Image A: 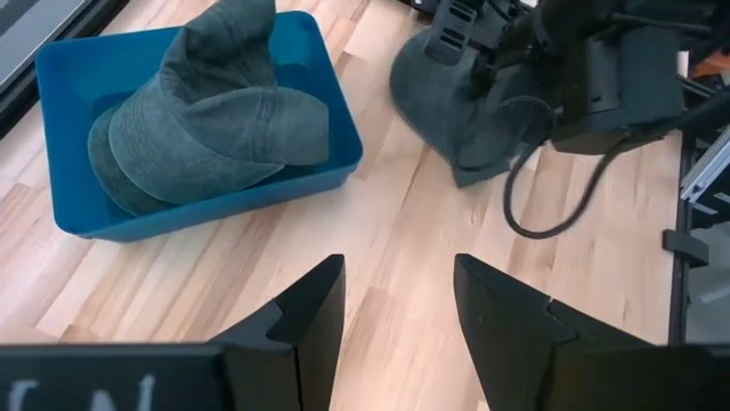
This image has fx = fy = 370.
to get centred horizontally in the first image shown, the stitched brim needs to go right.
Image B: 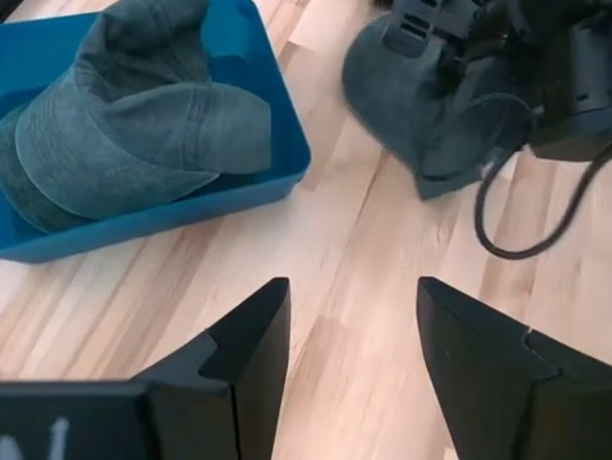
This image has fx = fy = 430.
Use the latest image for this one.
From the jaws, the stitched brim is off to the left as seen in the photo.
